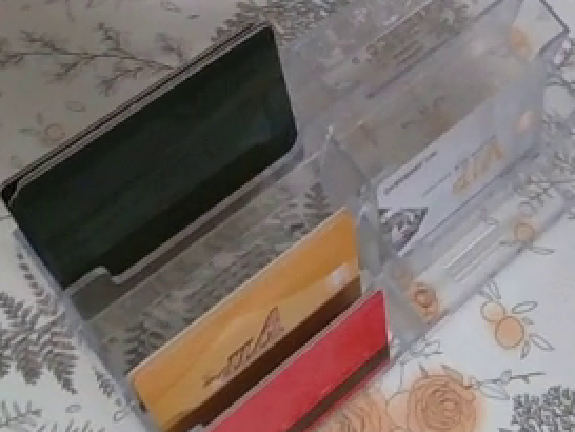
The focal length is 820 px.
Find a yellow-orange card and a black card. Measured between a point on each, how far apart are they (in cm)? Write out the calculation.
Yellow-orange card: pixel (249, 329), depth ~ 25.9 cm
Black card: pixel (165, 154), depth ~ 23.4 cm
Difference across the image ~ 6.1 cm
Depth difference = 25.9 - 23.4 = 2.5 cm
Total distance = sqrt(difference across the image**2 + depth difference**2) = sqrt(6.1**2 + 2.5**2) = 6.6 cm
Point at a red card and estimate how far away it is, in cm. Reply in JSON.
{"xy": [291, 409], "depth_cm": 27.9}
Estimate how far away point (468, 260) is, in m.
0.34
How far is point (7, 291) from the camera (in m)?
0.31
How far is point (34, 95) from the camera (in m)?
0.34
